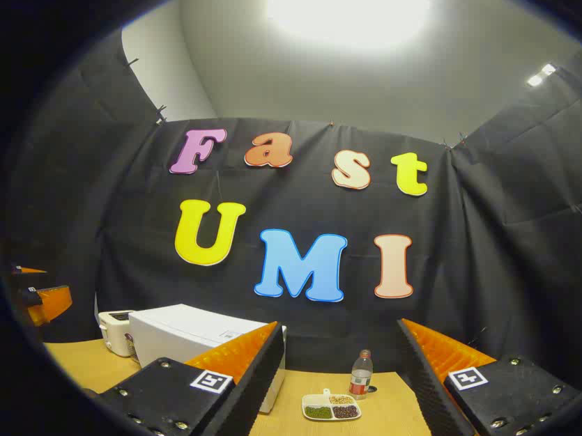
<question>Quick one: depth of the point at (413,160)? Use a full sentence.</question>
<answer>The distance between the lens and the point at (413,160) is 99 centimetres.</answer>
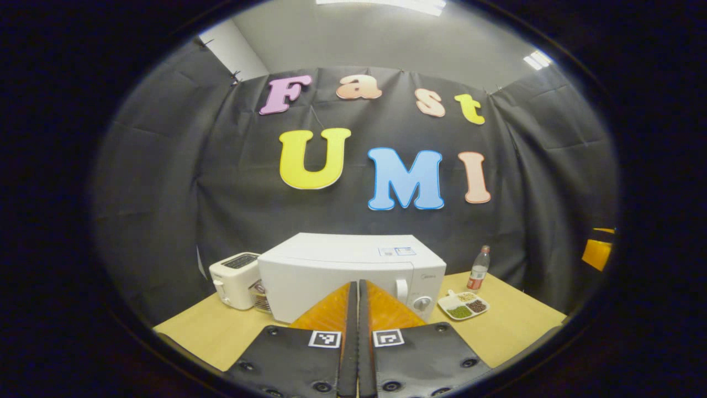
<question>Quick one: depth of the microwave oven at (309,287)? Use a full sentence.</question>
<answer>The distance between the lens and the microwave oven at (309,287) is 34 centimetres.</answer>
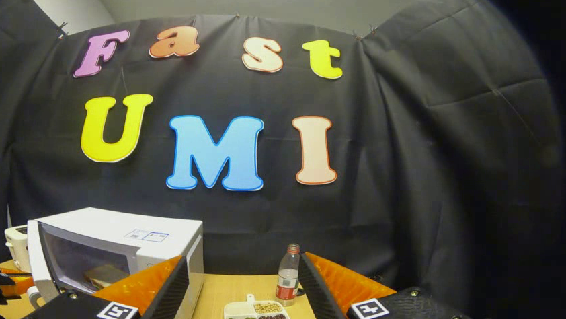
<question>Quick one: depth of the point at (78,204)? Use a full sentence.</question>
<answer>The distance between the lens and the point at (78,204) is 55 centimetres.</answer>
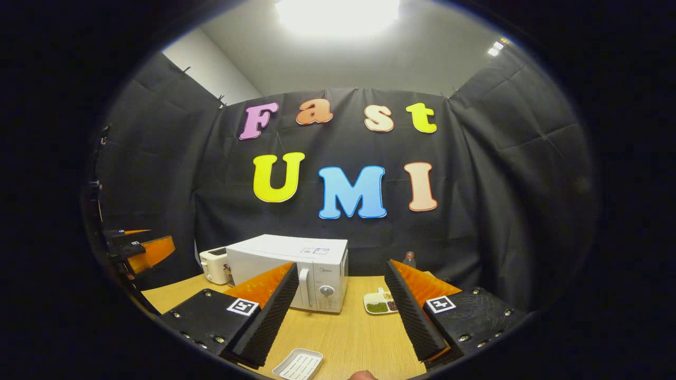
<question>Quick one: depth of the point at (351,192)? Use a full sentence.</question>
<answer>The distance between the lens and the point at (351,192) is 87 centimetres.</answer>
